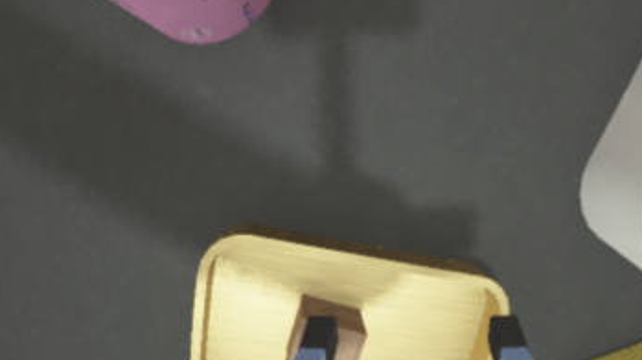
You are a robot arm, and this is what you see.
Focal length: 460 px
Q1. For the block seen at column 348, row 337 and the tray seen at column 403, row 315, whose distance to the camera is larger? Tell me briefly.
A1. The tray, by depth.

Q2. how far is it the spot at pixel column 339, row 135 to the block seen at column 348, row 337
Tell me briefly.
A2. About 0.102 m apart.

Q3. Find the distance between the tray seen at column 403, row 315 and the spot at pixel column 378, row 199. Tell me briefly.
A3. Close to 0.068 m.

